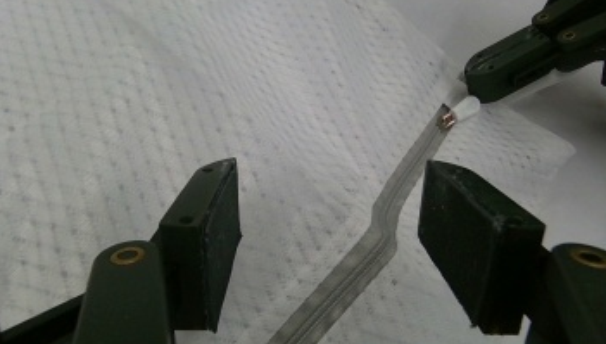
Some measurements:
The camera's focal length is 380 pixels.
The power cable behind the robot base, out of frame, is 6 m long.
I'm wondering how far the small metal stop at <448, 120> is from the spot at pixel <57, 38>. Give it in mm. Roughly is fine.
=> around 193 mm
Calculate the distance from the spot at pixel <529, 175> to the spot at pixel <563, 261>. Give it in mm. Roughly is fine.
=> around 168 mm
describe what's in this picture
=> Two dark gripper jaws are spread over a white mesh fabric item with a grey zipper, while another dark gripper at the upper right is by the zipper's end.
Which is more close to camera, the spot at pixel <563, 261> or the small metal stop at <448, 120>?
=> the spot at pixel <563, 261>
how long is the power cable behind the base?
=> 6 m
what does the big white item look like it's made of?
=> It looks like a thin, mesh-like fabric.
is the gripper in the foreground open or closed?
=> open
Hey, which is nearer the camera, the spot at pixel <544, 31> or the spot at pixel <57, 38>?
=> the spot at pixel <57, 38>
